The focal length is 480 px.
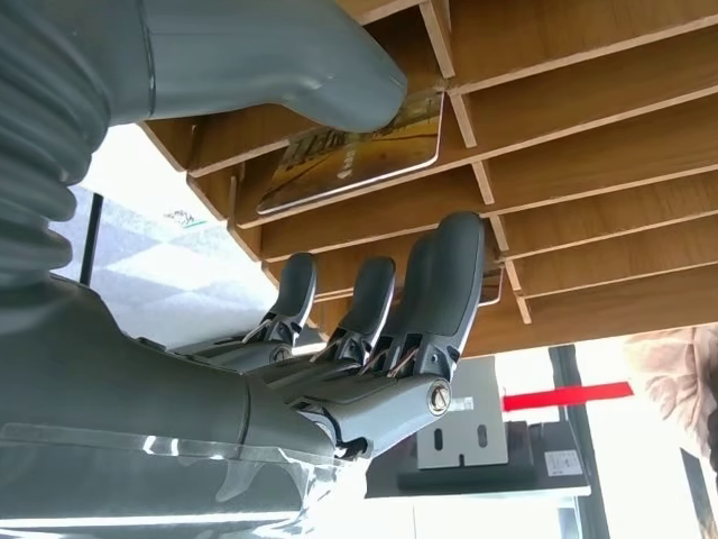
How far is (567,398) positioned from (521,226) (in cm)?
117.3

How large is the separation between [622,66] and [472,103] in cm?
4.7

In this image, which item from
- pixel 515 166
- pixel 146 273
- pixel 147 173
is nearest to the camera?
pixel 515 166

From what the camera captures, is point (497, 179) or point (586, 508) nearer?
point (497, 179)

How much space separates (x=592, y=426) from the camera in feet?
9.938

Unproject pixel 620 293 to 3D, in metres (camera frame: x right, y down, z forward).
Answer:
(0.120, 0.011, 0.211)

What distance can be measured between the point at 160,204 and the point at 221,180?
127 mm

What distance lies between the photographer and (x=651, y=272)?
185mm

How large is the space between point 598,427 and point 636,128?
3.390 m

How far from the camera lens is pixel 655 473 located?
2794 millimetres

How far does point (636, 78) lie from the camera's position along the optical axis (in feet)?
0.462

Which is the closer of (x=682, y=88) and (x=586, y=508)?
(x=682, y=88)

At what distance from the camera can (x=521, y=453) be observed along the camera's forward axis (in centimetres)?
106.0

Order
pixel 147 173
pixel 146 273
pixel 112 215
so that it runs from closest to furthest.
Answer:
1. pixel 147 173
2. pixel 112 215
3. pixel 146 273

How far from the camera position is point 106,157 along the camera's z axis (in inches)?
10.12

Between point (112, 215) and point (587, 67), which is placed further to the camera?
point (112, 215)

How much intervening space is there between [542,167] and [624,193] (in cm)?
3.4

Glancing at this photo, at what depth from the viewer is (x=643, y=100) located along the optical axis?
5.44 inches

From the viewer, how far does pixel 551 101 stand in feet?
0.493

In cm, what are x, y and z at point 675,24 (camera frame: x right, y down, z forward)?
(8.1, -6.2, 11.6)

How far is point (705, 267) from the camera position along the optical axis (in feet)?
0.651

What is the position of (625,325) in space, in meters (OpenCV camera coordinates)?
(0.120, 0.025, 0.207)
